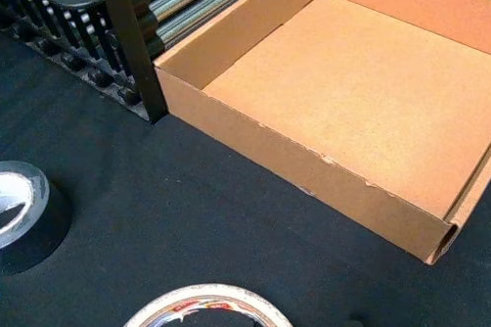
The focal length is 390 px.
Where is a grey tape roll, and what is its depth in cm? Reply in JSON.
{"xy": [6, 187], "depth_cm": 21.3}
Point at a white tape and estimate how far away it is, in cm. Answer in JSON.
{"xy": [182, 302], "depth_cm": 19.1}
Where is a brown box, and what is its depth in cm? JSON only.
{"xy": [384, 94], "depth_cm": 27.2}
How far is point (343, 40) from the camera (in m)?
0.306
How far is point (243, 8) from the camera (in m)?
0.269
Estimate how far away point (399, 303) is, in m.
0.193
